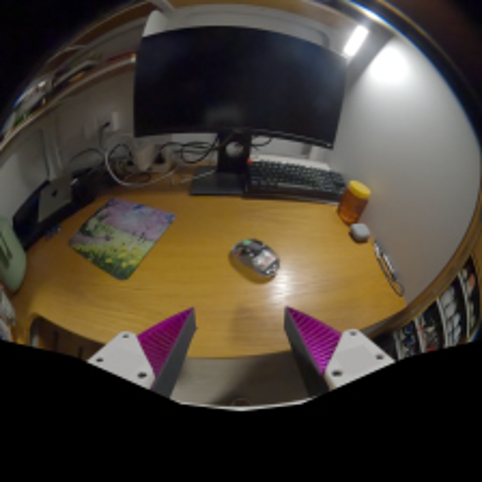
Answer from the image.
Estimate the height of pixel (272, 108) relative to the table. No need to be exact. about 260 mm
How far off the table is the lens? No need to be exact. about 294 mm
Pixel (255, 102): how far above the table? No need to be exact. about 269 mm
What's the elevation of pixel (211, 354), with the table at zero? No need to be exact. about 0 mm
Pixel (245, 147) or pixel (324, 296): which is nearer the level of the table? pixel (324, 296)
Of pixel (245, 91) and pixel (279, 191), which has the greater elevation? pixel (245, 91)
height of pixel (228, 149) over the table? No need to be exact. about 99 mm
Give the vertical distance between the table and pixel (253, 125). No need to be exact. about 206 mm
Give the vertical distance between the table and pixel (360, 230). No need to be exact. about 27 mm
